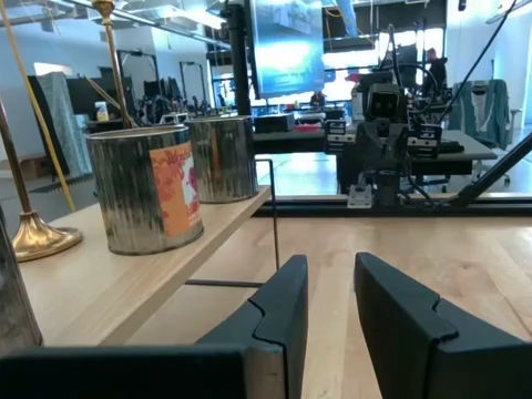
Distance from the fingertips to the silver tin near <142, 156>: 18.9 cm.
